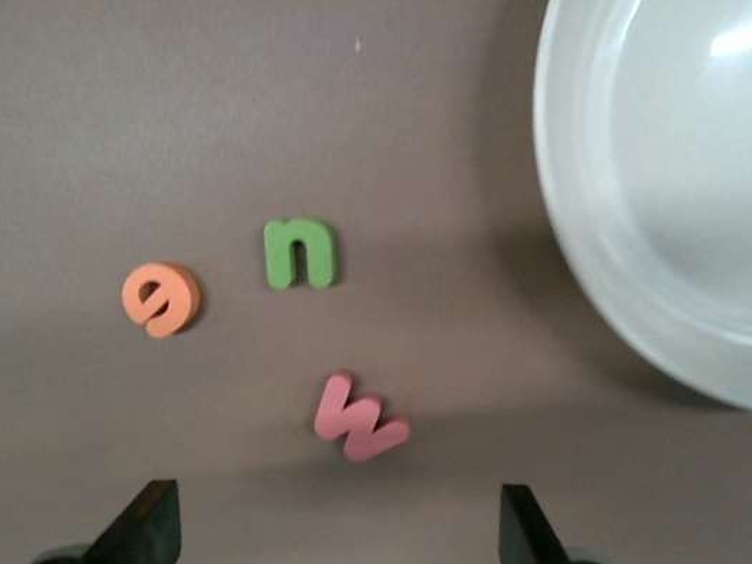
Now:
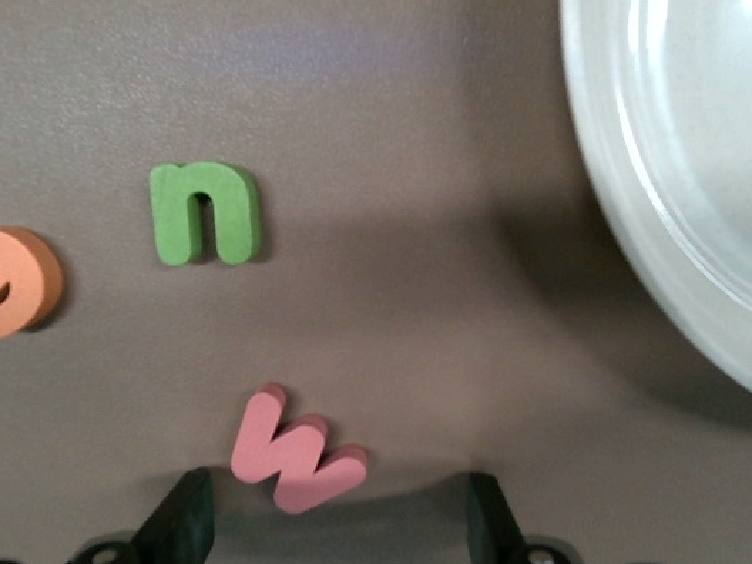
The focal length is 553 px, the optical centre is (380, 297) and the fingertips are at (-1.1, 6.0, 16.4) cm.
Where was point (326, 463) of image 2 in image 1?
[380, 426]
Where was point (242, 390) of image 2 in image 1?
[322, 374]
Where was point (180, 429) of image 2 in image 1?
[278, 401]
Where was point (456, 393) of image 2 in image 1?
[470, 377]
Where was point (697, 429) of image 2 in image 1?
[647, 404]
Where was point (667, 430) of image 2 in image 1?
[624, 404]
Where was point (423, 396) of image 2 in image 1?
[448, 378]
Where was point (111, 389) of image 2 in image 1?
[231, 373]
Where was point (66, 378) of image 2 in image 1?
[200, 365]
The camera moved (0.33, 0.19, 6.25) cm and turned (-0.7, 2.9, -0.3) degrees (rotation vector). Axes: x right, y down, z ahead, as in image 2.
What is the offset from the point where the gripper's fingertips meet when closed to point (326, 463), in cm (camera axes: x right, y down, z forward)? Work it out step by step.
Same point in image 1: (380, 426)
Lens distortion: small
Corrected for the turn = (380, 426) rotated by (0.7, -2.9, 0.3) degrees = (351, 419)
Parallax in y = 419 - 463 = -44 px
Pixels from centre = 419 - 297 = 122 px
Depth = (focal length * move down - pixels from centre * move ahead) / parallax = (553 * 0.19 - 122 * 6.25) / (-44) = (105.07 - 762.5) / (-44) = -657.43 / (-44) = 14.9 cm
Right of the camera = (x - centre x) * depth / focal length = (326 - 380) * 14.9 / 553 = -1.5 cm
Down from the camera = (y - centre y) * depth / focal length = (463 - 297) * 14.9 / 553 = 4.5 cm
Offset = (right, down, depth) - fingertips = (-1.5, 4.5, 14.9) - (-1.1, 6.0, 16.4) = (-0.4, -1.5, -1.5) cm
Between the fingers? maybe
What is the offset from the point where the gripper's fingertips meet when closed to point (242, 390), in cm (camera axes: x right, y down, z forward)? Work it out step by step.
Same point in image 1: (322, 374)
Lens distortion: small
Corrected for the turn = (322, 374) rotated by (0.7, -2.9, 0.3) degrees = (293, 367)
Parallax in x = 293 - 242 = 51 px
Pixels from centre = 293 - 380 = -87 px
Depth = (focal length * move right - pixels from centre * move ahead) / parallax = (553 * 0.33 - (-87) * 6.25) / 51 = (182.49 - (-543.75)) / 51 = 726.24 / 51 = 14.2 cm
Right of the camera = (x - centre x) * depth / focal length = (242 - 380) * 14.2 / 553 = -3.5 cm
Down from the camera = (y - centre y) * depth / focal length = (390 - 297) * 14.2 / 553 = 2.4 cm
Offset = (right, down, depth) - fingertips = (-3.5, 2.4, 14.2) - (-1.1, 6.0, 16.4) = (-2.4, -3.6, -2.2) cm
Between the fingers? no
